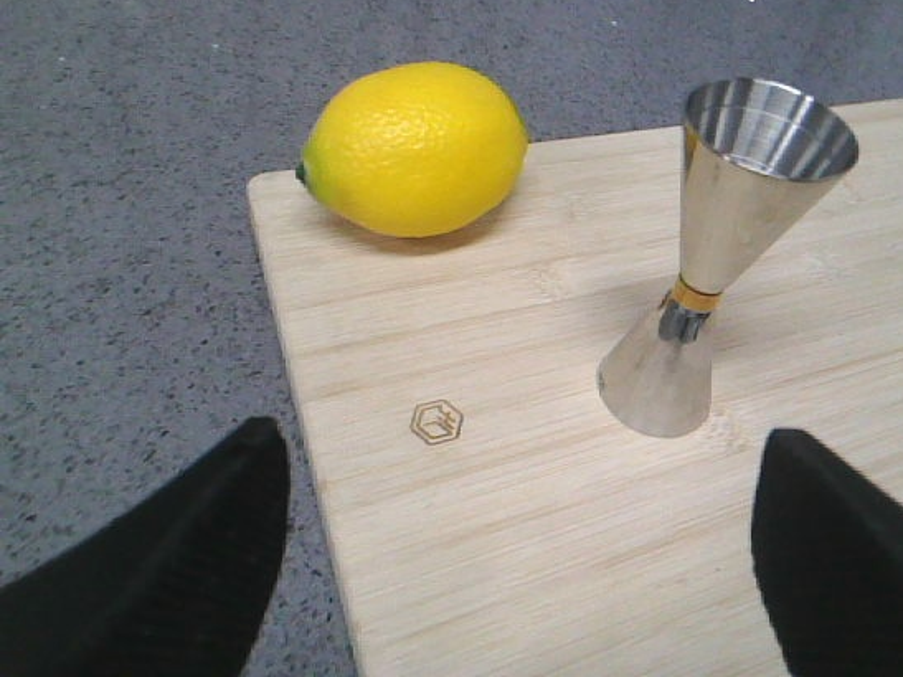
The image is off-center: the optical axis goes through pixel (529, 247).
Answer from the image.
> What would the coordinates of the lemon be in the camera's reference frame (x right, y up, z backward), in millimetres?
(-40, 35, -287)
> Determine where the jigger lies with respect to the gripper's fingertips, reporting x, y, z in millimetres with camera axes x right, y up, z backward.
(67, 60, -113)
